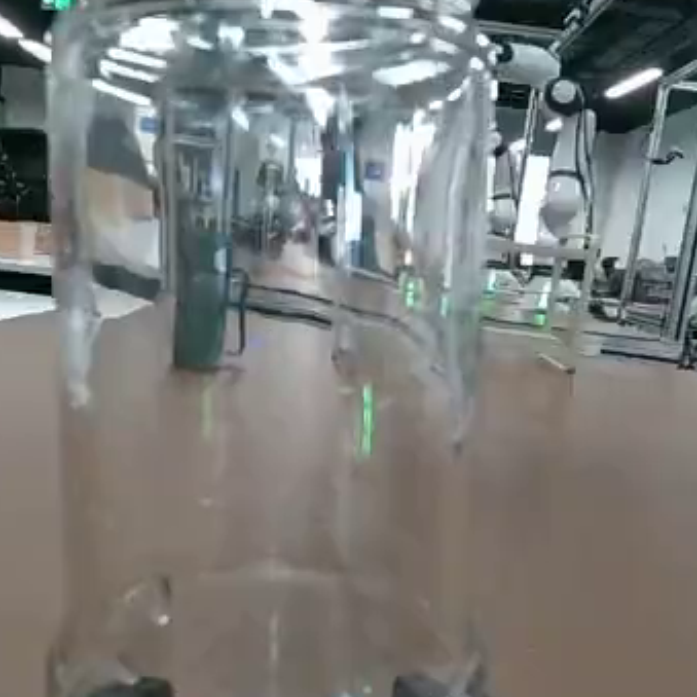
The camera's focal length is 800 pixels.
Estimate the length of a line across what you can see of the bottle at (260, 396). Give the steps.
Real span ~ 4.5 cm
Opposite edges: (66, 396), (473, 396)
Span in pixels = 473 - 66 = 407 px
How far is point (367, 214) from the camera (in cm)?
8.0
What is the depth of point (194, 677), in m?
0.091
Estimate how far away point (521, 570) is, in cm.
34.3
